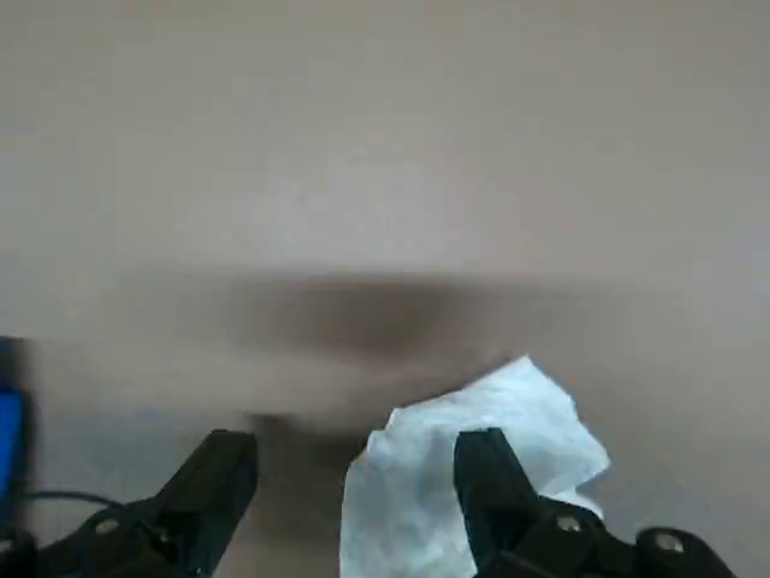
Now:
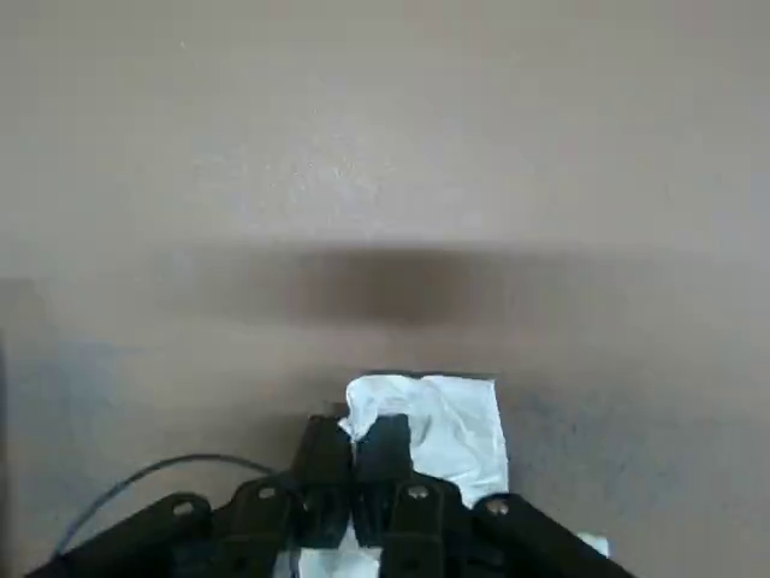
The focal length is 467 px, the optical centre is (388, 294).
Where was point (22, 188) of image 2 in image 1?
[78, 252]
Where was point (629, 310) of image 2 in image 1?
[676, 395]
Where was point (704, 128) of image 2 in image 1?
[749, 223]
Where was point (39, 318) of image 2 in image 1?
[83, 383]
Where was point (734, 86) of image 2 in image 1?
out of view
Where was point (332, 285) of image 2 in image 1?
[385, 362]
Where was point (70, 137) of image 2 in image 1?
[131, 205]
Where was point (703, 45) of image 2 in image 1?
[748, 146]
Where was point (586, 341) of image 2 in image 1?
[633, 424]
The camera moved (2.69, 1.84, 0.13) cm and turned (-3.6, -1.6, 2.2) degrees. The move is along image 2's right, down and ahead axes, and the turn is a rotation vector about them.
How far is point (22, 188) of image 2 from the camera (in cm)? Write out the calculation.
Same point in image 1: (78, 252)
Lens distortion: small
Without the rotation = (78, 252) rotated by (3.6, 1.6, -2.2) degrees = (93, 235)
Disparity in x = 93 - 22 = 71 px
Pixels from centre = 93 - 388 = -295 px
Depth = (focal length × move right - pixels from centre × move ahead) / disparity = (467 × 2.69 - (-295) × 0.13) / 71 = (1256.23 - (-38.35)) / 71 = 1294.58 / 71 = 18.2 cm
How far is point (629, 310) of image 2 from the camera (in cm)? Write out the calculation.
Same point in image 1: (676, 395)
Lens distortion: small
Without the rotation = (676, 395) rotated by (3.6, 1.6, -2.2) degrees = (694, 355)
Disparity in x = 694 - 629 = 65 px
Pixels from centre = 694 - 388 = 306 px
Depth = (focal length × move right - pixels from centre × move ahead) / disparity = (467 × 2.69 - 306 × 0.13) / 65 = (1256.23 - 39.78) / 65 = 1216.45 / 65 = 18.7 cm
